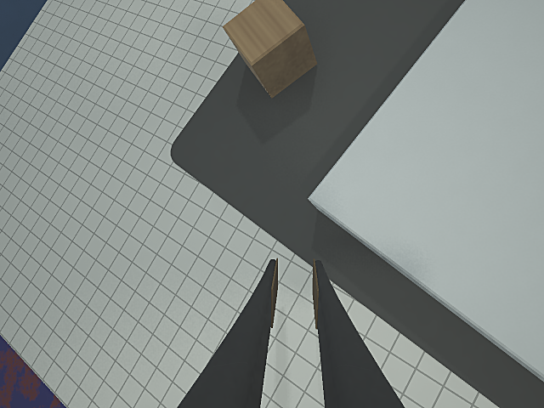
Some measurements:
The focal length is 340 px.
Q: whats the distance to the box at (523, 187) from the gripper fingers
(Unit: mm) Just the number.
A: 89
Q: To point the jaws dead-on at the block at (272, 43), how much should they move horizontally and vertically in the tool frame in mm? Just the number. Count left and down as positive.
A: (11, -96)
Q: My hand camera: how far up or down to the spot at (168, 140) from my aim in mm? Just the number. Use signs: + is down.
A: -53
Q: whats the distance to the spot at (163, 184) from the gripper fingers
(Unit: mm) Just the number.
A: 96
Q: the spot at (127, 256) less than 200 millimeters from the end effector fingertips
True or false?
A: True.
